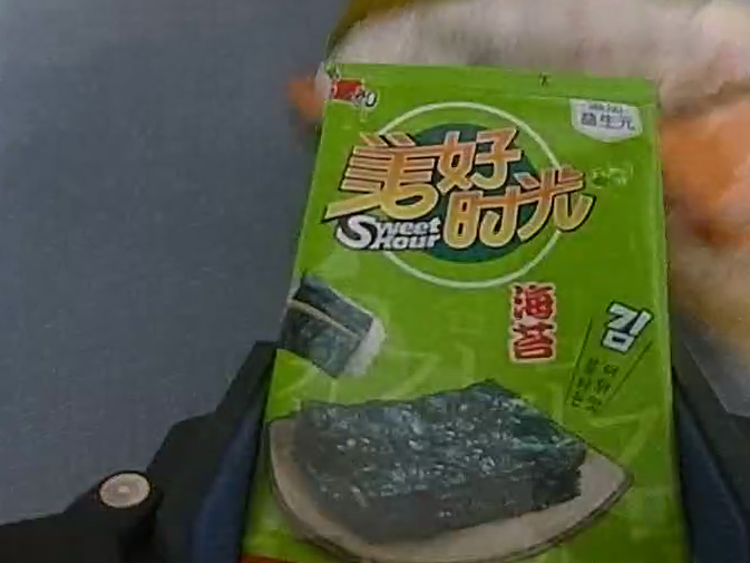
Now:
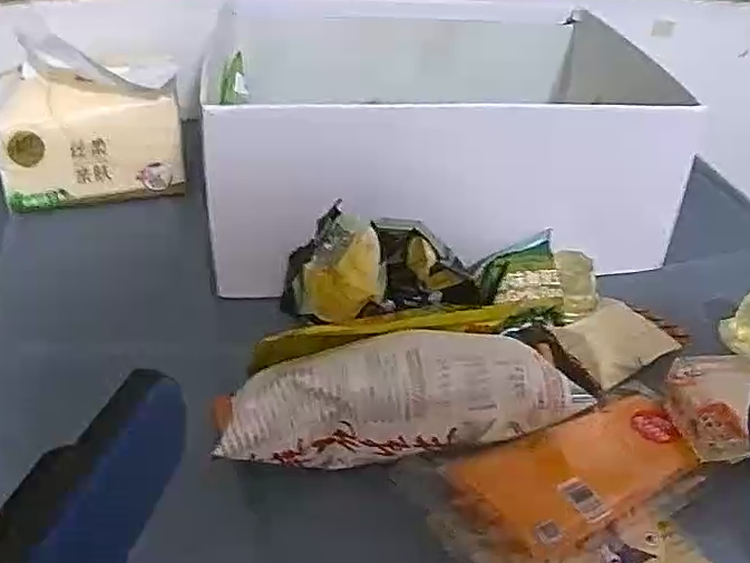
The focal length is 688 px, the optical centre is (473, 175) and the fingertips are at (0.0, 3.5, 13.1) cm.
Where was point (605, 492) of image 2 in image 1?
out of view
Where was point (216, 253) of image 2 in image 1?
out of view
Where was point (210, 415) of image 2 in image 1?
[286, 100]
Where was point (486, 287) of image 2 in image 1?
out of view
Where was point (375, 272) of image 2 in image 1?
out of view
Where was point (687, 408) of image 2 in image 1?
out of view
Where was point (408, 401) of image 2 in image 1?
[569, 40]
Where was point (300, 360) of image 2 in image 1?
[421, 1]
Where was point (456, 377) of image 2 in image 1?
[620, 18]
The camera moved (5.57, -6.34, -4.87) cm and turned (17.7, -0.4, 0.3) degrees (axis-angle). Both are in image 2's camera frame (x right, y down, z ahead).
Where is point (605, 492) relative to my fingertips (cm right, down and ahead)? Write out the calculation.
Match in image 1: out of view, so can't triangulate
Estimated depth ~ 25.7 cm
Right of the camera ~ 5.4 cm
Down from the camera ~ 13.0 cm
From the fingertips = (right, down, depth) - fingertips = (5.4, 13.0, 25.7) - (0.0, 3.5, 13.1) = (5.4, 9.5, 12.6) cm
Would the fingertips close on that exact spot? no
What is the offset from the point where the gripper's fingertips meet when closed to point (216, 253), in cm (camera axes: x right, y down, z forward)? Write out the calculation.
Match in image 1: out of view, so can't triangulate
Estimated depth ~ 35.5 cm
Right of the camera ~ -14.0 cm
Down from the camera ~ 4.3 cm
From the fingertips = (right, down, depth) - fingertips = (-14.0, 4.3, 35.5) - (0.0, 3.5, 13.1) = (-14.0, 0.8, 22.4) cm
Would the fingertips close on that exact spot? no
